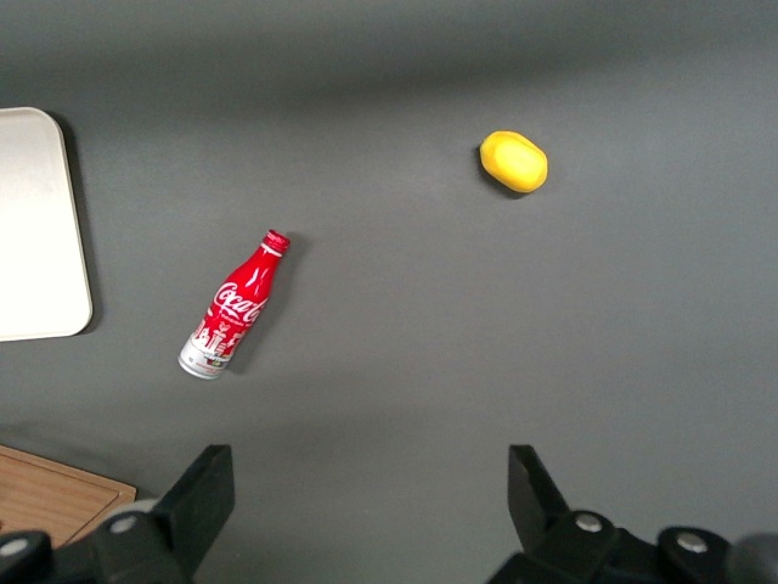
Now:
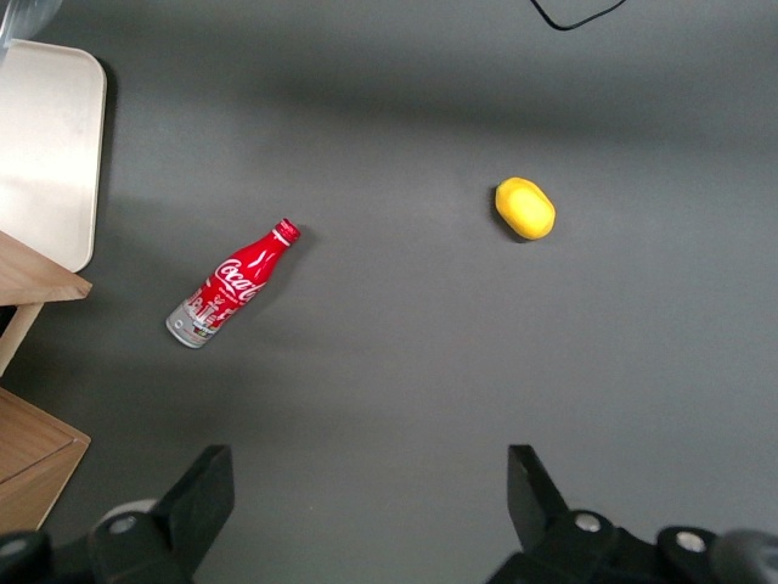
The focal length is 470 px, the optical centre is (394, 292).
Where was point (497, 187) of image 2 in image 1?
[481, 146]
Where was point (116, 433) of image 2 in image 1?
[158, 479]
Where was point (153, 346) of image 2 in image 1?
[173, 386]
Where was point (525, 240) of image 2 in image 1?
[521, 194]
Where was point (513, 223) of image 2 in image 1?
[505, 179]
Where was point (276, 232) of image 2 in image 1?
[265, 246]
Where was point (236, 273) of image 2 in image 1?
[234, 296]
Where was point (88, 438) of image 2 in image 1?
[132, 489]
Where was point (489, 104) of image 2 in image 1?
[452, 61]
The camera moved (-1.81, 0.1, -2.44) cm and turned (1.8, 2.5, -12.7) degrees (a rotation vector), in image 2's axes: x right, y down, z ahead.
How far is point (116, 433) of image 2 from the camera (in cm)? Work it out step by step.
Match in image 1: (158, 479)
Lens distortion: small
Without the rotation = (158, 479) rotated by (-1.8, -2.5, 12.7) degrees = (90, 440)
Parallax in x = 90 - 116 = -26 px
Pixels from centre = 90 - 394 = -304 px
Depth = (focal length * move right - pixels from centre * move ahead) / parallax = (470 * (-1.81) - (-304) * (-2.44)) / (-26) = (-850.7 - 741.76) / (-26) = -1592.46 / (-26) = 61.2 cm
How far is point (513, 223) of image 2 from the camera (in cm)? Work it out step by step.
Match in image 1: (505, 179)
Lens distortion: small
Without the rotation = (505, 179) rotated by (-1.8, -2.5, 12.7) degrees = (503, 220)
Parallax in x = 503 - 513 = -10 px
Pixels from centre = 503 - 394 = 109 px
Depth = (focal length * move right - pixels from centre * move ahead) / parallax = (470 * (-1.81) - 109 * (-2.44)) / (-10) = (-850.7 - (-265.96)) / (-10) = -584.74 / (-10) = 58.5 cm
